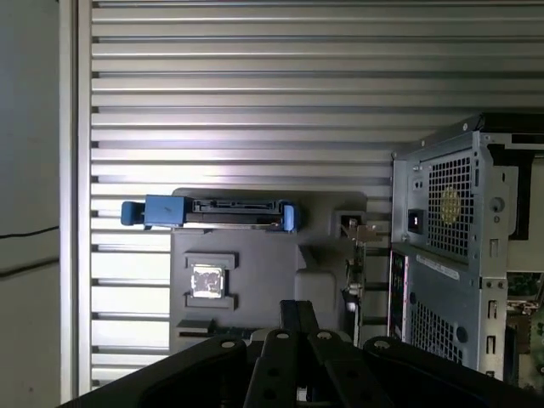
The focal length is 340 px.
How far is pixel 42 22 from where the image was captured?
123.0 cm

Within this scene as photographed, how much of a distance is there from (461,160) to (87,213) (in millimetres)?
381

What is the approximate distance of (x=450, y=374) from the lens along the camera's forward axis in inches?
3.57

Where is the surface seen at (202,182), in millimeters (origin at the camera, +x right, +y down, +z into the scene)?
(-79, -29, 380)

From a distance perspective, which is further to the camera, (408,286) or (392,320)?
(392,320)

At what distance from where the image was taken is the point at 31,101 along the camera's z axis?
1.239 m

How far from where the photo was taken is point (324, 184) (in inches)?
14.80

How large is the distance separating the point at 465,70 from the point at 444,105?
44 mm

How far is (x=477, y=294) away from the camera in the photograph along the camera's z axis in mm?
207

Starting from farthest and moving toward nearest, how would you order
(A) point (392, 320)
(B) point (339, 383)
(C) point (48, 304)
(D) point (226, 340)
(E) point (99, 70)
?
1. (C) point (48, 304)
2. (E) point (99, 70)
3. (A) point (392, 320)
4. (D) point (226, 340)
5. (B) point (339, 383)

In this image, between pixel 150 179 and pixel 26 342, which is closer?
pixel 150 179

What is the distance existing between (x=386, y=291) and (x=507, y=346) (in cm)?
16.0

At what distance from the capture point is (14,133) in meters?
1.244

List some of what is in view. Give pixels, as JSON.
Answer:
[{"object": "ram", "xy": [232, 332]}]

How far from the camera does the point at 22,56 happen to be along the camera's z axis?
4.057 ft

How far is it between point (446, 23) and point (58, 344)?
152.4cm

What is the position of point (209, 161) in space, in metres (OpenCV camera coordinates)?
(-0.071, -0.052, 0.380)

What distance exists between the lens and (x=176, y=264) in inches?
14.71
